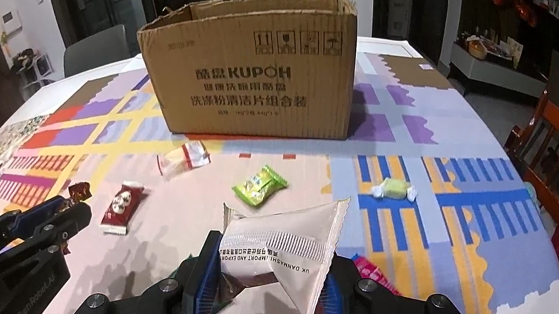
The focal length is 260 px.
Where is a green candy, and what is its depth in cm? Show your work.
Pixel: (259, 188)
Opposite edges: (241, 200), (277, 173)
Size in pixels = √((277 - 241)² + (200 - 173)²) = 45 px
True size ≈ 4.3 cm
Depth = focal length × true size / size in pixels = 260 × 4.3 / 45 = 24.8 cm
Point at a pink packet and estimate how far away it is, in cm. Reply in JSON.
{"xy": [371, 270], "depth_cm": 15.8}
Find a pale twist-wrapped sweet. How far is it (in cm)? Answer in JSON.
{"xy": [394, 190], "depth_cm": 22.5}
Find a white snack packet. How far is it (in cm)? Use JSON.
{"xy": [284, 239], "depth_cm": 9.2}
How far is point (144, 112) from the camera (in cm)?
39.7
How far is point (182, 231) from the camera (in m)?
0.226
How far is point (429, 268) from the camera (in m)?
0.172
